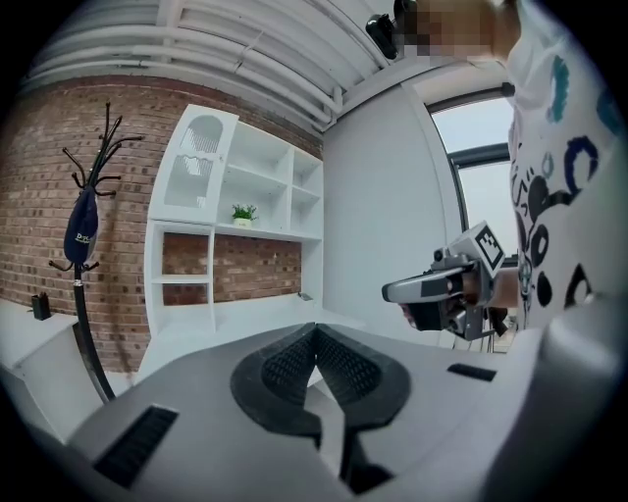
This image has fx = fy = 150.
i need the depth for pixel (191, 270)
749 mm.

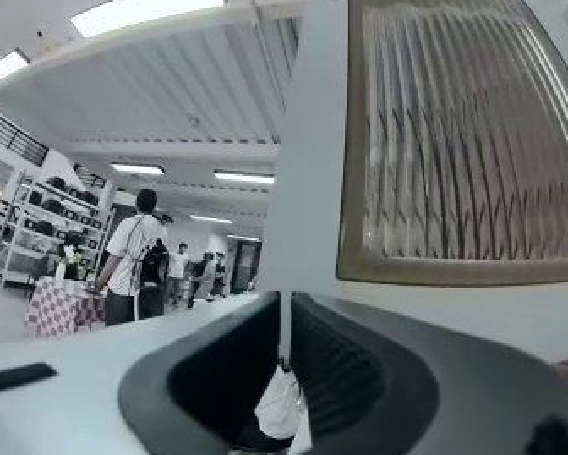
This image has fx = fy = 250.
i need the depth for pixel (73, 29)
1498 mm.

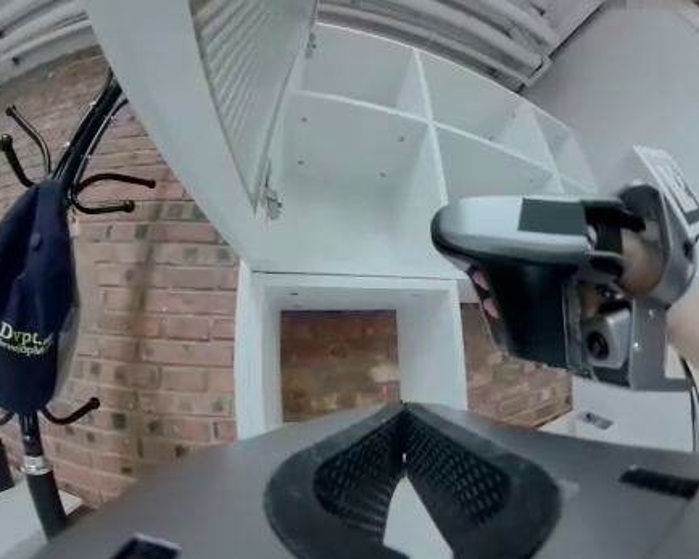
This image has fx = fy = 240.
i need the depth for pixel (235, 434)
495 mm.

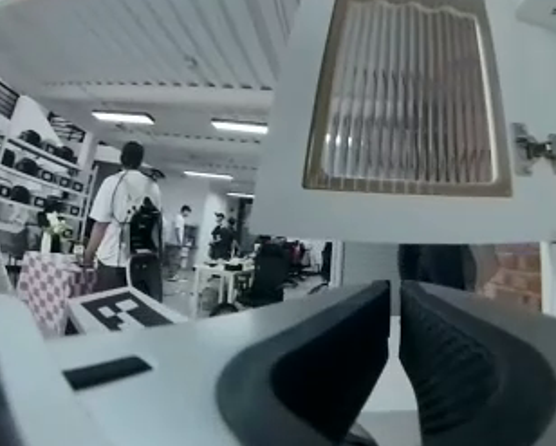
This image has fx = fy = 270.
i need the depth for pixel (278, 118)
276 mm.

